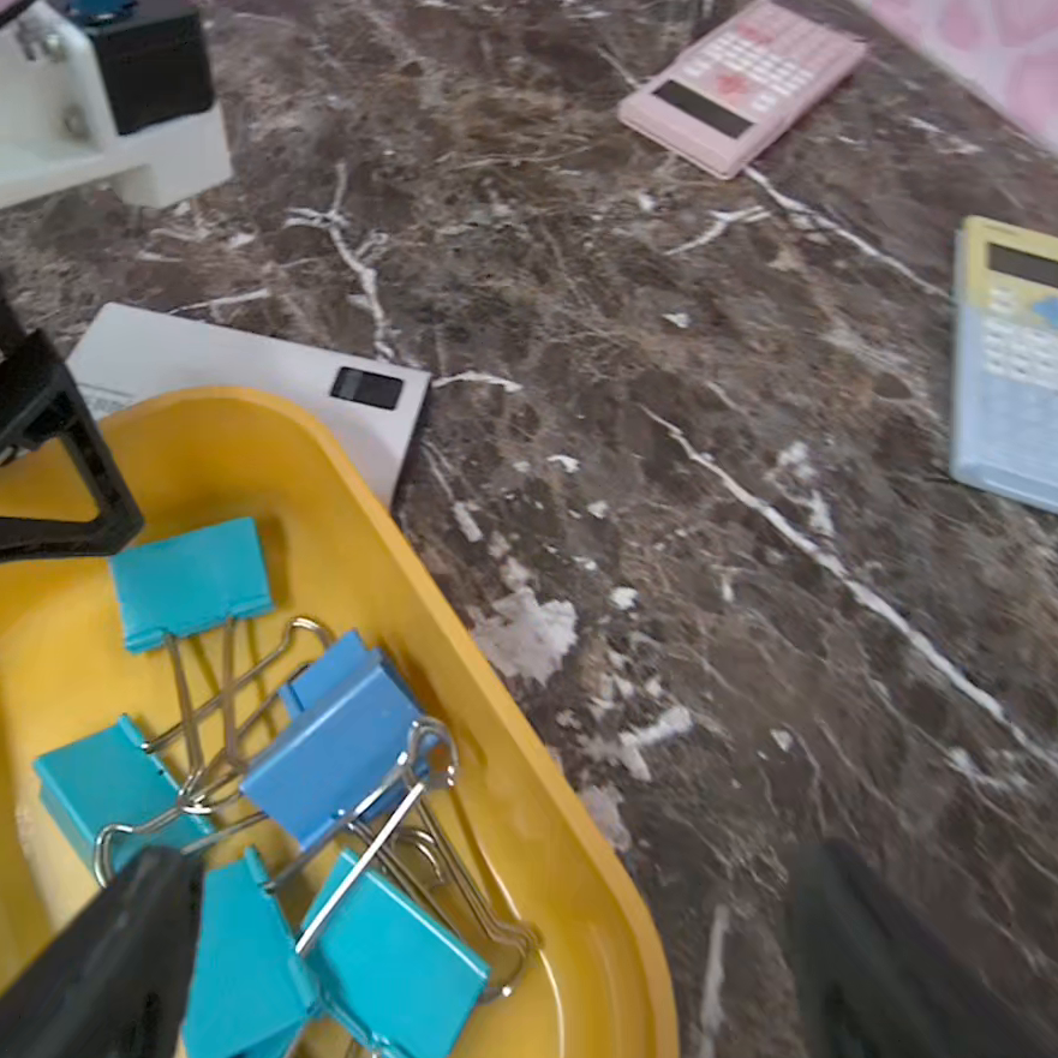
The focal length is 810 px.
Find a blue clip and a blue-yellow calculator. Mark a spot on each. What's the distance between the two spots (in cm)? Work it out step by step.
Blue clip: pixel (195, 583), depth ≈ 28.6 cm
Blue-yellow calculator: pixel (1052, 396), depth ≈ 36.1 cm
Difference in the image plane ≈ 36.2 cm
Depth difference = 36.1 − 28.6 = 7.5 cm
Straight-line distance = √(difference in the image plane² + depth difference²) = √(36.2² + 7.5²) = 37.0 cm
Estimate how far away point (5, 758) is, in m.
0.269
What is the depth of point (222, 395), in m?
0.274
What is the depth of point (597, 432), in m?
0.358
